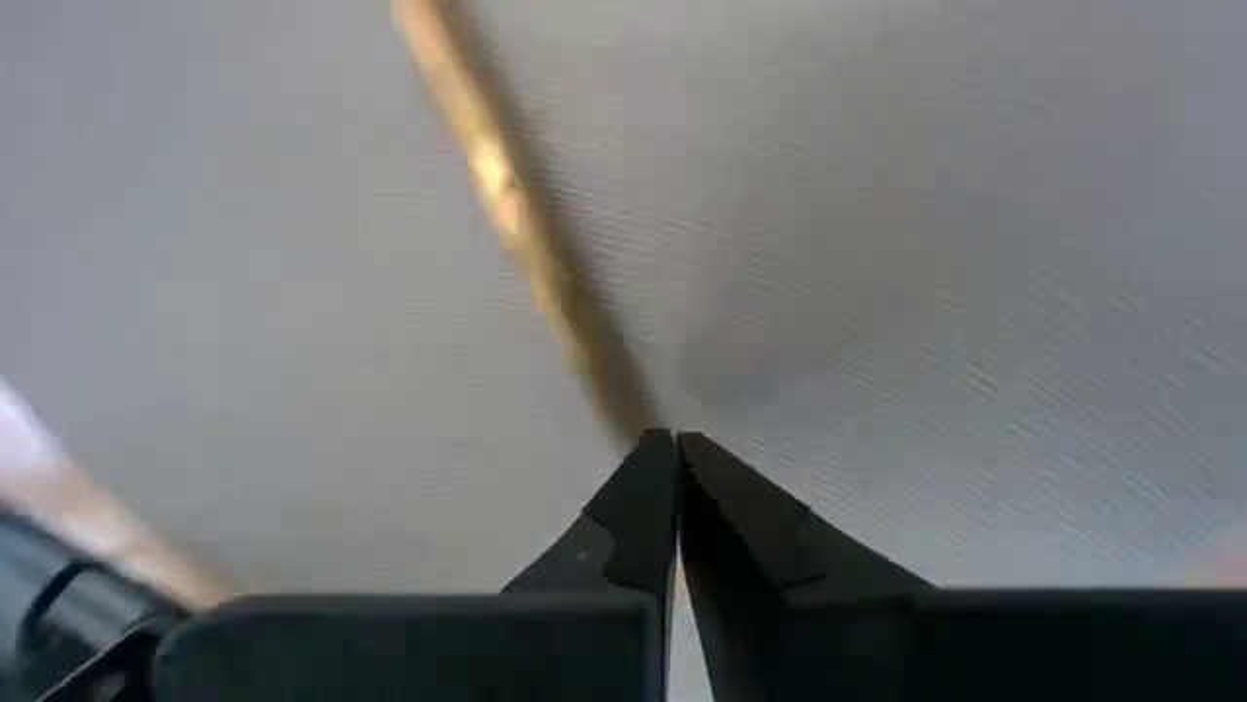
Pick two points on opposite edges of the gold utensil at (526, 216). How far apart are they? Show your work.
Real span: about 1.1 cm
Opposite edges: (499, 230), (547, 207)
Span in pixels = sqrt((547 - 499)^2 + (230 - 207)^2) = 53 px
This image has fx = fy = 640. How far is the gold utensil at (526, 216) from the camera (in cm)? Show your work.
Distance from the camera = focal length * real span / span in pixels = 640 * 1.1 / 53 = 13.3 cm
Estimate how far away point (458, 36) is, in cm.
11.4
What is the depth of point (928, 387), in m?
0.11
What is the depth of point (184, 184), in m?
0.16
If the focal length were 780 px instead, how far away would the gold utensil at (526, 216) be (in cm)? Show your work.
Distance from the camera = focal length * real span / span in pixels = 780 * 1.1 / 53 = 16.2 cm
